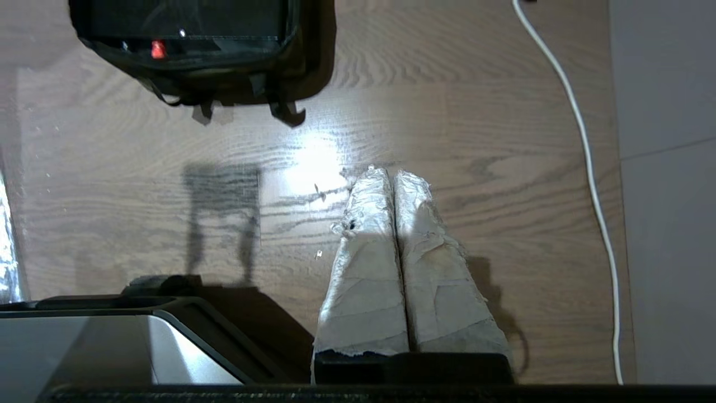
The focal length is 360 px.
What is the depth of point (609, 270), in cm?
60.4
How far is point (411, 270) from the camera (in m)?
0.077
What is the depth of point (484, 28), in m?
0.615
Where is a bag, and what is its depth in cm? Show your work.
Pixel: (199, 48)
Endpoints: (110, 62), (305, 62)
Apparent span = 305 - 110 = 195 px
Actual span ≈ 27.4 cm
Depth = focal length · actual span / apparent span = 360 · 27.4 / 195 = 50.6 cm
